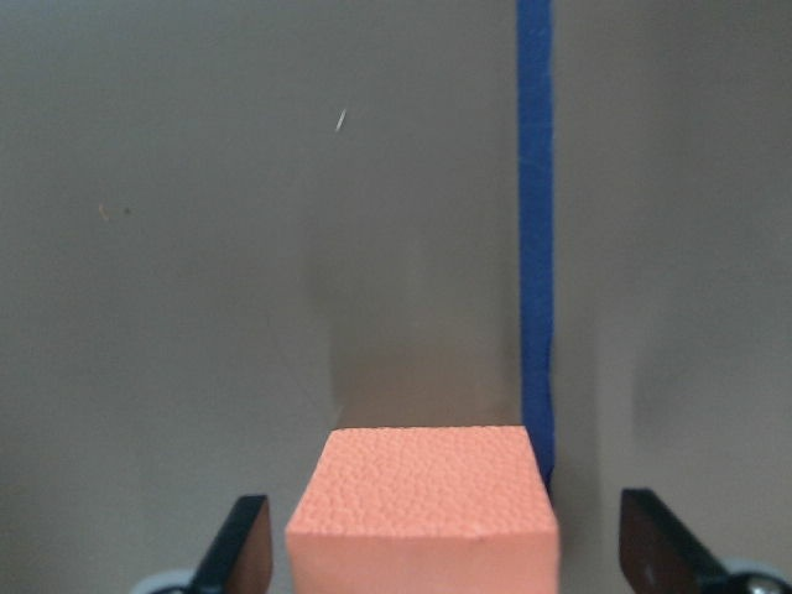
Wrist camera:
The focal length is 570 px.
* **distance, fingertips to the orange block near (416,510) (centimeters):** 3.4
